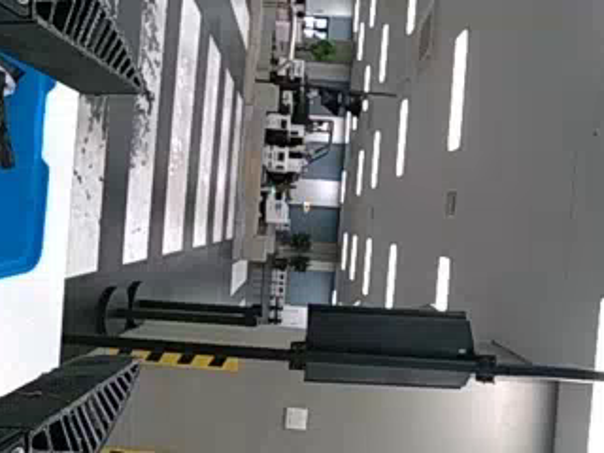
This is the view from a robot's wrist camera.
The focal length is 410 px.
**depth from camera for the point at (435, 184)
Use a full sentence.**
From the viewpoint of this photo, the point at (435, 184) is 15.4 ft away.

**depth from camera for the point at (185, 427)
Use a full sentence.**
From the viewpoint of this photo, the point at (185, 427) is 7.7 ft away.

**depth from camera for the point at (323, 36)
Use a full sentence.**
From the viewpoint of this photo, the point at (323, 36) is 35.5 ft away.

**depth from camera for the point at (385, 208)
Use a full sentence.**
From the viewpoint of this photo, the point at (385, 208) is 23.1 ft away.

**depth from camera for the point at (242, 263)
Use a full sentence.**
From the viewpoint of this photo, the point at (242, 263) is 23.8 ft away.

**depth from camera for the point at (593, 231)
Use a full sentence.**
From the viewpoint of this photo, the point at (593, 231) is 7.1 ft away.

